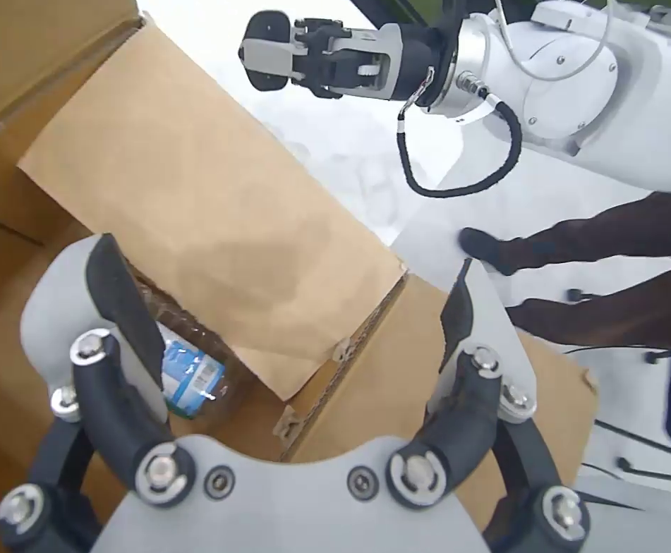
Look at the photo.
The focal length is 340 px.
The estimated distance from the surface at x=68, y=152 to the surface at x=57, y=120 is 2.1 centimeters.
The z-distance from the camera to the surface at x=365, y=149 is 39.0 centimeters.
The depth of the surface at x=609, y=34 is 23.2 centimeters.
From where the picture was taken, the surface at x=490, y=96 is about 23.7 centimeters away.
